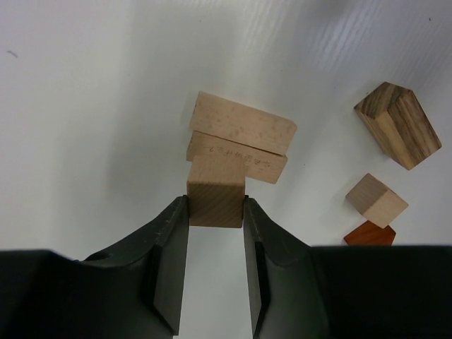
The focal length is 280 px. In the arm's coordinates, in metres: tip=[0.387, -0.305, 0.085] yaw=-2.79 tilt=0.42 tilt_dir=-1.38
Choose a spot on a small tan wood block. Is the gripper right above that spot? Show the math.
Small tan wood block: at (215, 191)
Going straight down, the gripper lands at: (216, 204)
Offset right in the picture ≈ 0.000 m
Offset up in the picture ≈ 0.011 m
Picture right, in the arm's axes = (cos(yaw), sin(yaw)) = (cos(-2.79), sin(-2.79)) = (-0.939, -0.344)
Picture up, in the arm's axes = (-sin(yaw), cos(yaw)) = (0.344, -0.939)
Move = offset right × picture right + offset up × picture up = 0.000 × (-0.939, -0.344) + 0.011 × (0.344, -0.939) = (0.004, -0.010) m
Goal = tip + move = (0.387, -0.305) + (0.004, -0.010) = (0.391, -0.315) m
Distance to move = √(0.004² + (-0.010)²) = 0.011 m
Lined up (within 0.02 m)? 0.011 < 0.02, so yes
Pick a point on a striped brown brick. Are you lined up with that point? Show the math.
Striped brown brick: at (398, 126)
Going straight down, the gripper lands at: (216, 204)
Offset right in the picture ≈ 0.132 m
Offset up in the picture ≈ 0.025 m
Picture right, in the arm's axes = (cos(yaw), sin(yaw)) = (cos(-2.79), sin(-2.79)) = (-0.939, -0.344)
Picture up, in the arm's axes = (-sin(yaw), cos(yaw)) = (0.344, -0.939)
Move = offset right × picture right + offset up × picture up = 0.132 × (-0.939, -0.344) + 0.025 × (0.344, -0.939) = (-0.115, -0.069) m
Goal = tip + move = (0.387, -0.305) + (-0.115, -0.069) = (0.272, -0.374) m
Distance to move = √((-0.115)² + (-0.069)²) = 0.134 m
Lined up (within 0.02 m)? 0.134 ≥ 0.02, so no
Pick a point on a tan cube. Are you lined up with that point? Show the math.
Tan cube: at (376, 200)
Going straight down, the gripper lands at: (216, 204)
Offset right in the picture ≈ 0.133 m
Offset up in the picture ≈ -0.039 m
Picture right, in the arm's axes = (cos(yaw), sin(yaw)) = (cos(-2.79), sin(-2.79)) = (-0.939, -0.344)
Picture up, in the arm's axes = (-sin(yaw), cos(yaw)) = (0.344, -0.939)
Move = offset right × picture right + offset up × picture up = 0.133 × (-0.939, -0.344) + (-0.039) × (0.344, -0.939) = (-0.138, -0.009) m
Goal = tip + move = (0.387, -0.305) + (-0.138, -0.009) = (0.249, -0.314) m
Distance to move = √((-0.138)² + (-0.009)²) = 0.138 m
Lined up (within 0.02 m)? 0.138 ≥ 0.02, so no
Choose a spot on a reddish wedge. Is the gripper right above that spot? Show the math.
Reddish wedge: at (369, 234)
Going straight down, the gripper lands at: (216, 204)
Offset right in the picture ≈ 0.148 m
Offset up in the picture ≈ -0.088 m
Picture right, in the arm's axes = (cos(yaw), sin(yaw)) = (cos(-2.79), sin(-2.79)) = (-0.939, -0.344)
Picture up, in the arm's axes = (-sin(yaw), cos(yaw)) = (0.344, -0.939)
Move = offset right × picture right + offset up × picture up = 0.148 × (-0.939, -0.344) + (-0.088) × (0.344, -0.939) = (-0.169, 0.032) m
Goal = tip + move = (0.387, -0.305) + (-0.169, 0.032) = (0.218, -0.273) m
Distance to move = √((-0.169)² + 0.032²) = 0.172 m
Lined up (within 0.02 m)? 0.172 ≥ 0.02, so no
